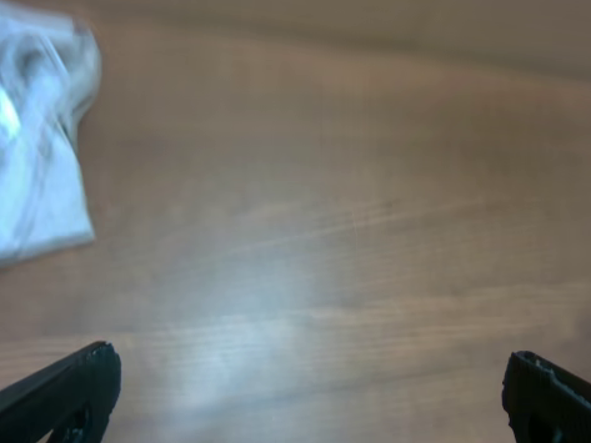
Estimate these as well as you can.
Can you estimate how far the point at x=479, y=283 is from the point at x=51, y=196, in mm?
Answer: It comes to 468 mm.
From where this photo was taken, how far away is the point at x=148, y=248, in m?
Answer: About 0.395 m from the camera.
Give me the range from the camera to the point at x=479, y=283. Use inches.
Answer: That's 19.2 in.
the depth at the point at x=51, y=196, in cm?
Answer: 36.3 cm or so.
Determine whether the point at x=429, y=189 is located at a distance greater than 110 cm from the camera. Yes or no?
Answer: no
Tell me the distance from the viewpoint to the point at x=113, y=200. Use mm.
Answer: About 403 mm from the camera.
